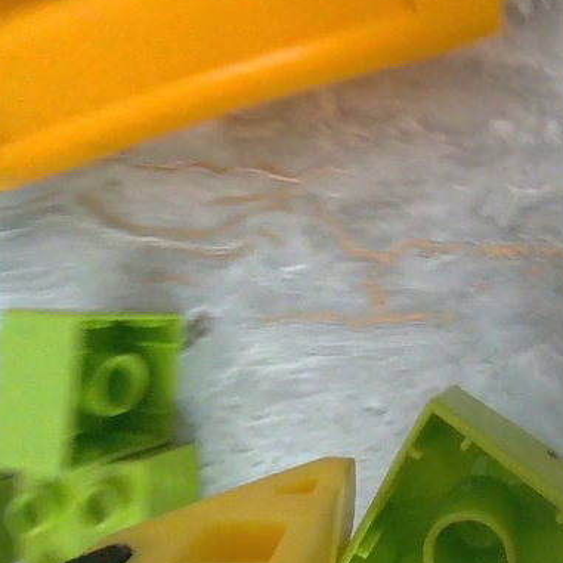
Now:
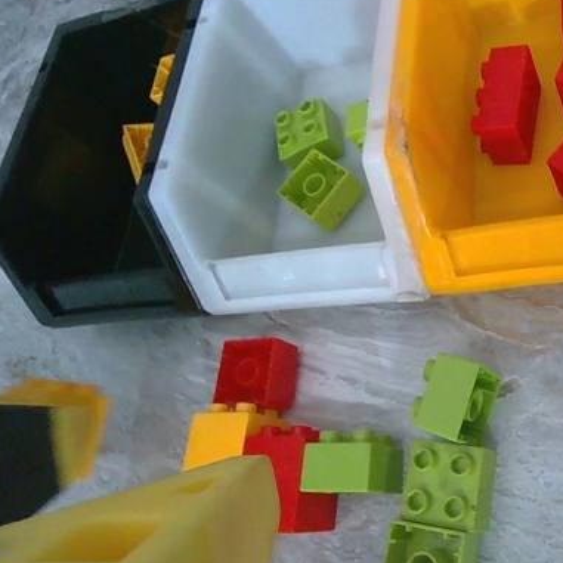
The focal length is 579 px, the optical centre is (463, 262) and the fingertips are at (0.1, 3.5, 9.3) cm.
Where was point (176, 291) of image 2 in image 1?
out of view
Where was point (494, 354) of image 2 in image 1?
[164, 276]
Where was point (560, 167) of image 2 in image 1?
out of view
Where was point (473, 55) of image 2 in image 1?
out of view
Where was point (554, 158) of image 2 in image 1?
out of view
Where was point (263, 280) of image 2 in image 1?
out of view
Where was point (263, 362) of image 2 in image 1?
out of view
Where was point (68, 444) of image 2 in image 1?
out of view
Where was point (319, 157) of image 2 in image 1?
out of view
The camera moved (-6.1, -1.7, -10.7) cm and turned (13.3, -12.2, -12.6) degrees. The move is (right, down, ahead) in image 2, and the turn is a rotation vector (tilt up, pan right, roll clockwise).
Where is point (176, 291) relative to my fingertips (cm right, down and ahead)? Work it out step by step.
Match in image 1: out of view, so can't triangulate
Depth: about 28.8 cm
Right of the camera = (x - centre x) * depth / focal length = (176 - 463) * 28.8 / 579 = -14.3 cm
Down from the camera = (y - centre y) * depth / focal length = (291 - 262) * 28.8 / 579 = 1.4 cm
From the fingertips = (right, down, depth) - fingertips = (-14.3, 1.4, 28.8) - (0.1, 3.5, 9.3) = (-14.4, -2.1, 19.5) cm
Between the fingers? no
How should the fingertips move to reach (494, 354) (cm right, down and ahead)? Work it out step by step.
Match in image 1: (164, 276)
Lens distortion: small
Corrected for the turn = (164, 276) rotated by (-13.3, 12.2, 12.6) degrees = (292, 357)
Disparity in x = 292 - 494 = -202 px
Pixels from centre = 292 - 463 = -171 px
Depth = (focal length * move right - pixels from centre * move ahead) / disparity = (579 * (-6.1) - (-171) * (-10.7)) / (-202) = (-3531.9 - 1829.7) / (-202) = -5361.6 / (-202) = 26.5 cm
Right of the camera = (x - centre x) * depth / focal length = (494 - 463) * 26.5 / 579 = 1.4 cm
Down from the camera = (y - centre y) * depth / focal length = (354 - 262) * 26.5 / 579 = 4.2 cm
From the fingertips = (right, down, depth) - fingertips = (1.4, 4.2, 26.5) - (0.1, 3.5, 9.3) = (1.3, 0.7, 17.2) cm
Between the fingers? no
